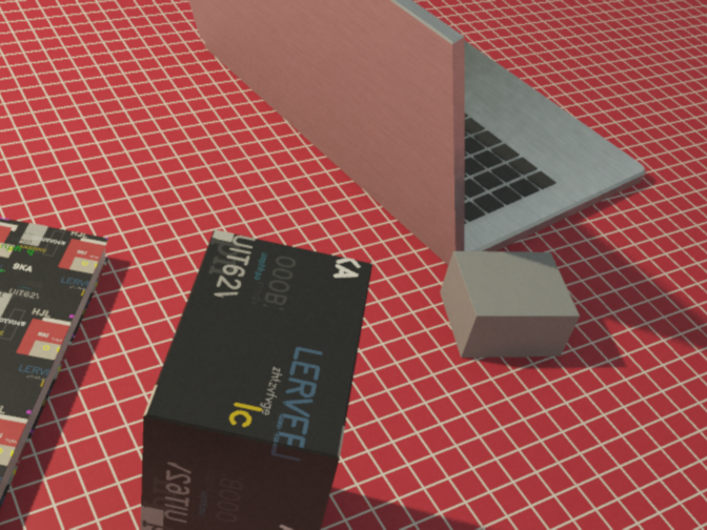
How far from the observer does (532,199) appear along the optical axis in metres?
0.677

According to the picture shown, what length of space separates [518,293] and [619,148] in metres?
0.240

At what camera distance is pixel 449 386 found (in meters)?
0.549

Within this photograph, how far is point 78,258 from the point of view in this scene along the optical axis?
0.550m

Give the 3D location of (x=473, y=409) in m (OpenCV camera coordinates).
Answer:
(0.069, 0.083, 0.539)

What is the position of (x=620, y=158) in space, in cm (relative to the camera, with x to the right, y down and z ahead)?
(20.8, -8.3, 73.5)

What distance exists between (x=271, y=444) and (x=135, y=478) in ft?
0.618

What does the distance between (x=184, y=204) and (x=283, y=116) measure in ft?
0.427

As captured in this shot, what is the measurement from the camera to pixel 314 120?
2.200 ft

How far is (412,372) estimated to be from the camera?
55.2 centimetres

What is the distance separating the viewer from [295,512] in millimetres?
331

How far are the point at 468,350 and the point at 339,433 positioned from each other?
26.1cm

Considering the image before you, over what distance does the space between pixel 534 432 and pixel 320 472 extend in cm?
25.1

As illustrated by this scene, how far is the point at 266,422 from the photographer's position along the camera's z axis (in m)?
0.311

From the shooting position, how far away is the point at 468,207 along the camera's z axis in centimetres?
65.6

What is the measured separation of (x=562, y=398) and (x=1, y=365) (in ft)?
1.043

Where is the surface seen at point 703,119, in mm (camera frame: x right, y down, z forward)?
(305, -127, 825)

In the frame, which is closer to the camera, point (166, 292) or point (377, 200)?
point (166, 292)

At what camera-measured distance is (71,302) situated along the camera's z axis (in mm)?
523

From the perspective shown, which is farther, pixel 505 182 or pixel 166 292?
pixel 505 182
